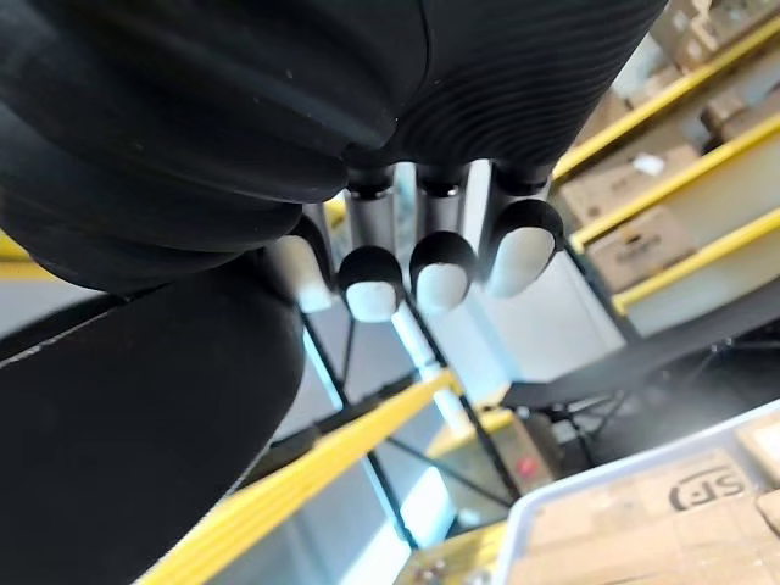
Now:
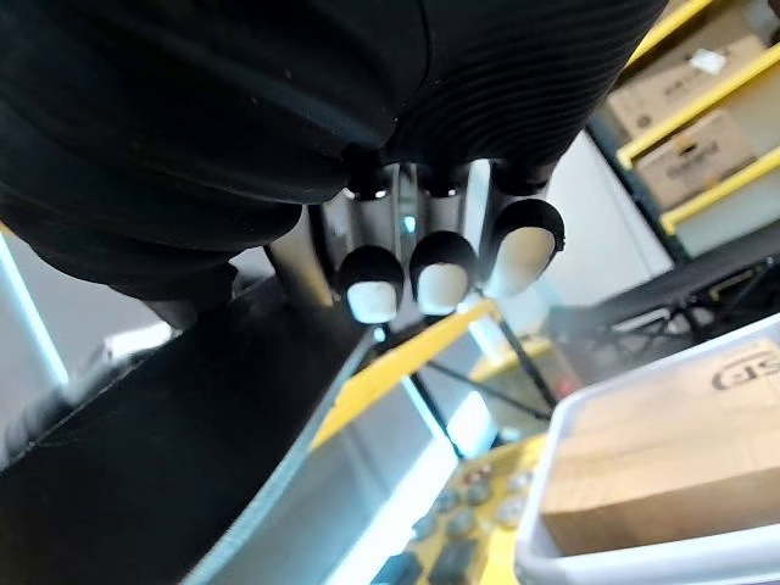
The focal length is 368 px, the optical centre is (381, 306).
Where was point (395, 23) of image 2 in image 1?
on the gripper
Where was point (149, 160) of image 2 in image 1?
on the gripper
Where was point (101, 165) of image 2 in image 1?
on the gripper
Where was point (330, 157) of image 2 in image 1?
on the gripper
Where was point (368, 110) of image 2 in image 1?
on the gripper
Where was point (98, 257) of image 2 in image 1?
on the gripper
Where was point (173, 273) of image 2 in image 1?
on the gripper
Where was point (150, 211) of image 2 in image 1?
on the gripper
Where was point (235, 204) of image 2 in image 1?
on the gripper
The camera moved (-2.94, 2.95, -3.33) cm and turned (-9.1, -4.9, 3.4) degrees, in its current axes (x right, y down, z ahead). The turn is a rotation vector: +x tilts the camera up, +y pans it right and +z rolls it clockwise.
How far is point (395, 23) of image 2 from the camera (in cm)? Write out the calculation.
Same point in image 1: it moves with the camera, so can't triangulate
Estimated depth ≈ 5.2 cm
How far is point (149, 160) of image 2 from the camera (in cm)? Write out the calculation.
Same point in image 1: it moves with the camera, so can't triangulate
Estimated depth ≈ 4.6 cm
